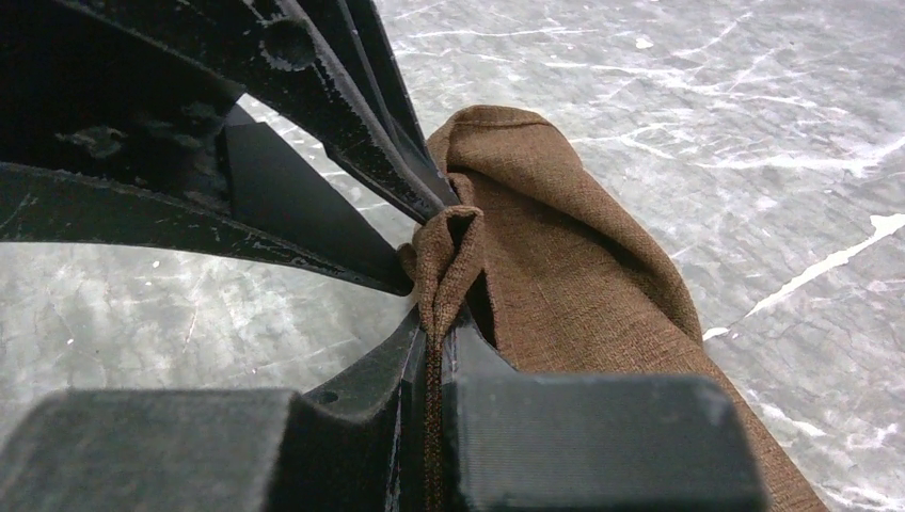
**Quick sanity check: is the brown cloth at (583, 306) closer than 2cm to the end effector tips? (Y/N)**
N

